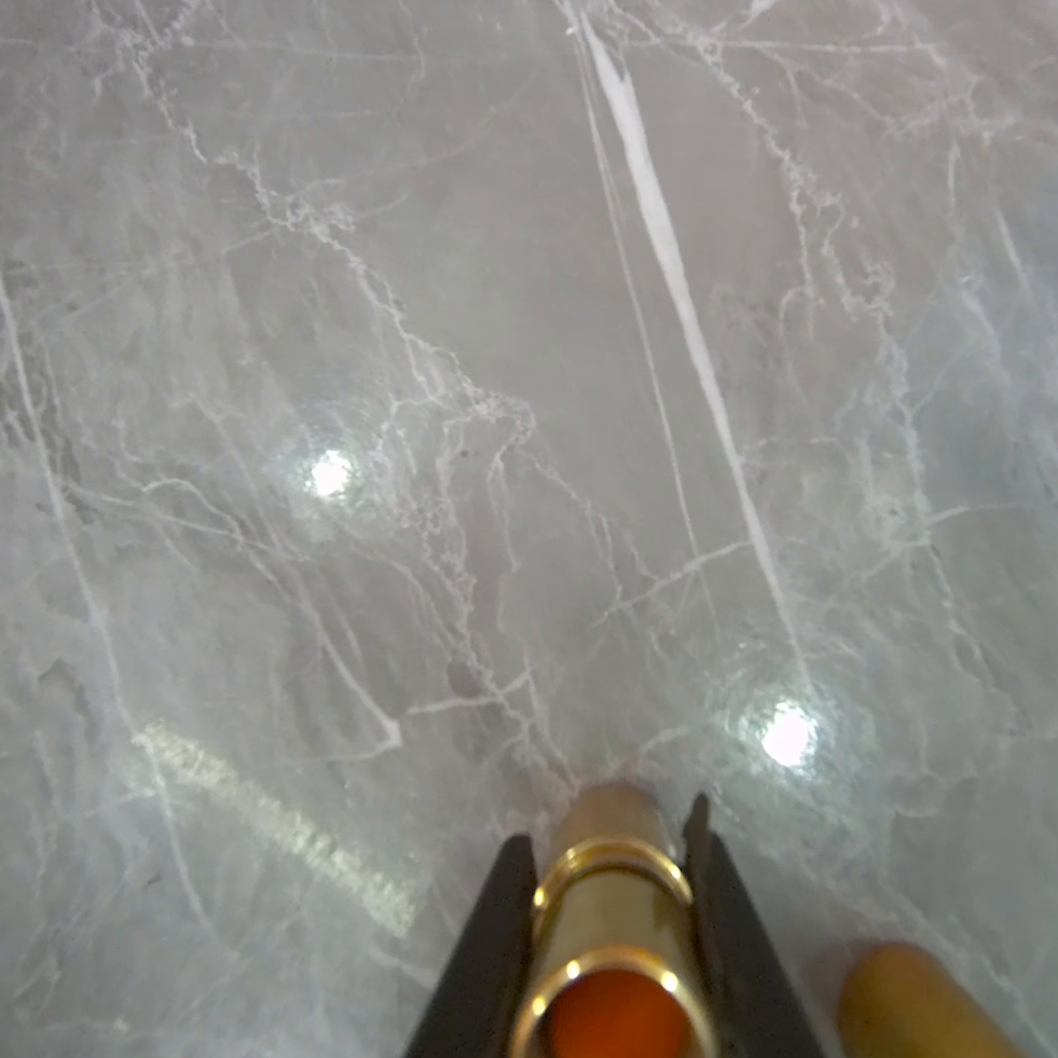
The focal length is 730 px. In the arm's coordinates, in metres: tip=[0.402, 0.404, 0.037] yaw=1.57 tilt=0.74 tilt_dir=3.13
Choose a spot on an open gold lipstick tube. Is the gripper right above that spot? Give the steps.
Open gold lipstick tube: pixel (615, 958)
Going straight down, the gripper lands at: (617, 872)
Error right in the picture ≈ -0.001 m
Error up in the picture ≈ 0.003 m
Picture right, in the arm's axes = (cos(yaw), sin(yaw)) = (cos(1.57), sin(1.57)) = (0.001, 1.000)
Picture up, in the arm's axes = (-sin(yaw), cos(yaw)) = (-1.000, 0.001)
Move = error right * picture right + error up * picture up = -0.001 * (0.001, 1.000) + 0.003 * (-1.000, 0.001) = (-0.003, -0.001) m
New position = tip + move = (0.402, 0.404) + (-0.003, -0.001) = (0.399, 0.403) m
Length of the move = sqrt((-0.003)^2 + (-0.001)^2) = 0.003 m
Lined up (within 0.02 m)? 0.003 < 0.02, so yes
